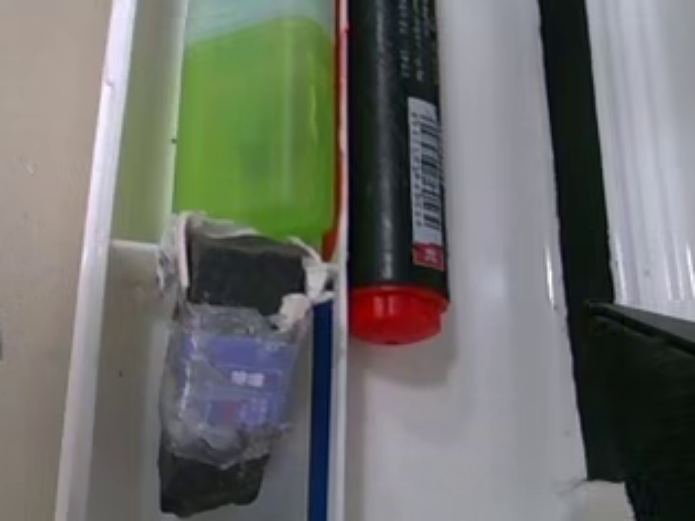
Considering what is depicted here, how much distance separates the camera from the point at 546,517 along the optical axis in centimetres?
14.7

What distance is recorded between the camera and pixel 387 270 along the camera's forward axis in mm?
135

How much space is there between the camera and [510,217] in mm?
165

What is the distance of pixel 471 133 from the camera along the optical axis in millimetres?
171

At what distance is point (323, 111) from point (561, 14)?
0.199 ft

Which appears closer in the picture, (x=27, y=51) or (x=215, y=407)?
(x=215, y=407)

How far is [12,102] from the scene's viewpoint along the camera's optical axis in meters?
0.150

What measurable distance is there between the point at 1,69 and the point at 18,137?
0.047 feet

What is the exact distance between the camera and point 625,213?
0.154 meters

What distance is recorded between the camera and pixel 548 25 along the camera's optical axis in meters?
0.177

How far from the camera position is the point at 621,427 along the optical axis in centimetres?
9.9

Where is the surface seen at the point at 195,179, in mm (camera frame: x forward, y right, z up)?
(133, -24, 12)

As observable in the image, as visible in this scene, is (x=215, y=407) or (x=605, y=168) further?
(x=605, y=168)

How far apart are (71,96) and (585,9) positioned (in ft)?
0.316

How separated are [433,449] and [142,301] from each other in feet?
0.177

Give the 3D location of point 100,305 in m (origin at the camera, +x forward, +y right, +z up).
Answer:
(0.135, -0.040, -0.007)

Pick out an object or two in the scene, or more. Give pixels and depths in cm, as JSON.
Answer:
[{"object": "red marker", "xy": [393, 45], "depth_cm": 14.9}, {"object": "thin blue divider strip", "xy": [314, 511], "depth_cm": 13.5}, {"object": "small dark eraser-like block", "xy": [223, 376], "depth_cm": 12.0}, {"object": "green-capped marker", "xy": [261, 23], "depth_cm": 14.1}]
